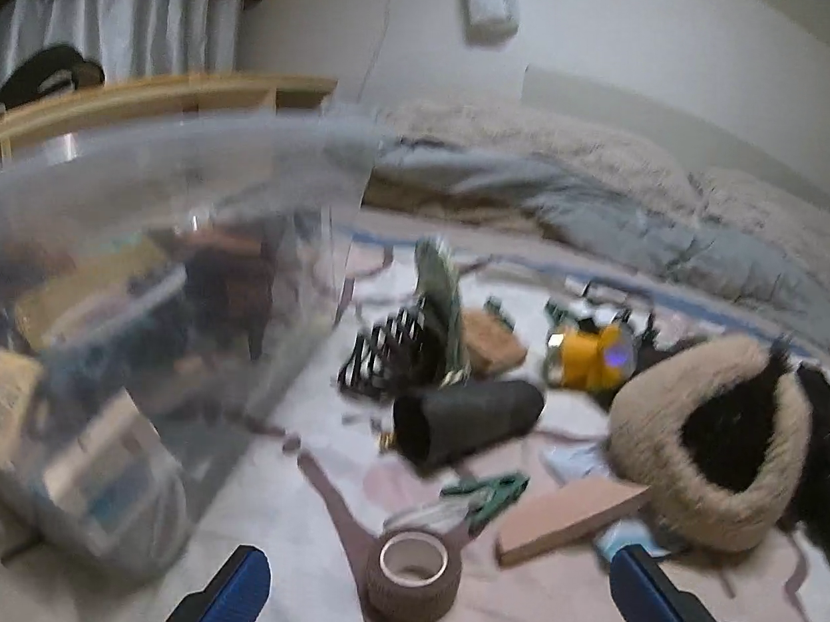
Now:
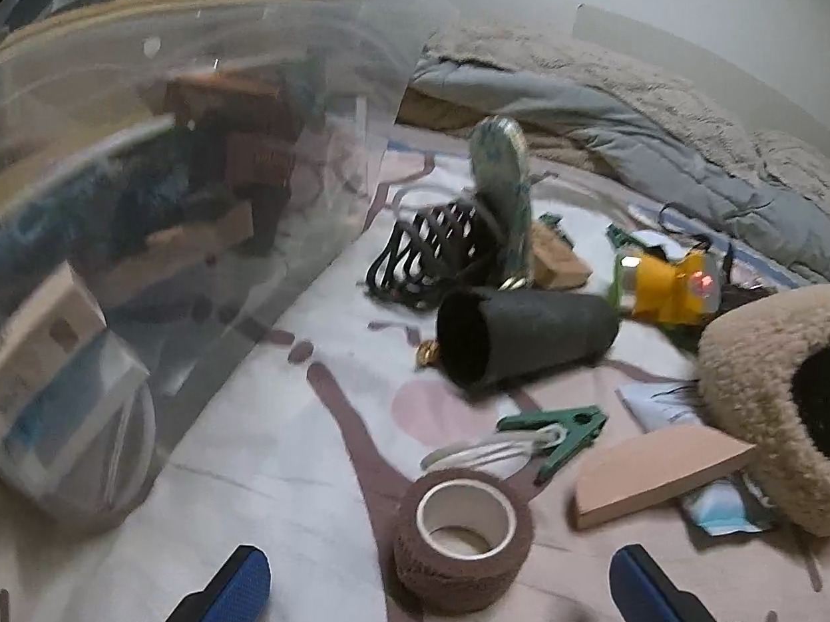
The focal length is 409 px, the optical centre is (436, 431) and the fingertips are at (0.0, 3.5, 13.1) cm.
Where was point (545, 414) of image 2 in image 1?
[477, 481]
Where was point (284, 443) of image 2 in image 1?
[284, 514]
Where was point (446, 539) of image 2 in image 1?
[402, 574]
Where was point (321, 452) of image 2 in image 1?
[312, 520]
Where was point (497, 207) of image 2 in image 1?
[439, 310]
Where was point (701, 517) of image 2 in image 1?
[605, 548]
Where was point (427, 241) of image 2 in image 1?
[383, 348]
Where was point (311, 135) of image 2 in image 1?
[287, 257]
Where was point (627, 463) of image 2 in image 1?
[541, 512]
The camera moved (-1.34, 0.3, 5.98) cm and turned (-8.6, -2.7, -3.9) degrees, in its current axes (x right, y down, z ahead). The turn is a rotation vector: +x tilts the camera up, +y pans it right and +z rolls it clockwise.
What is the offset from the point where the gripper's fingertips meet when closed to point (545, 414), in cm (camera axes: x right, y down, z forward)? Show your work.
In image 1: (477, 481)
Lens distortion: small
Corrected for the turn = (477, 481) rotated by (8.6, 2.7, 3.9) degrees = (495, 423)
Parallax in x = 495 - 545 = -50 px
Pixels from centre = 495 - 436 = 59 px
Depth = (focal length * move right - pixels from centre * move ahead) / parallax = (409 * (-1.34) - 59 * 5.98) / (-50) = (-548.06 - 352.82) / (-50) = -900.88 / (-50) = 18.0 cm
Right of the camera = (x - centre x) * depth / focal length = (545 - 436) * 18.0 / 409 = 4.8 cm
Down from the camera = (y - centre y) * depth / focal length = (414 - 431) * 18.0 / 409 = -0.7 cm
Offset = (right, down, depth) - fingertips = (4.8, -0.7, 18.0) - (0.0, 3.5, 13.1) = (4.8, -4.2, 4.9) cm
If I closed now, would that point be between the fingertips? no
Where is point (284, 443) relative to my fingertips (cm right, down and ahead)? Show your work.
In image 1: (284, 514)
Lens distortion: too large to triangulate
Estimated depth ≈ 15.5 cm
Right of the camera ≈ -6.0 cm
Down from the camera ≈ 0.5 cm
Offset = (right, down, depth) - fingertips = (-6.0, 0.5, 15.5) - (0.0, 3.5, 13.1) = (-6.0, -3.0, 2.4) cm
If I closed now, would that point be between the fingertips? no
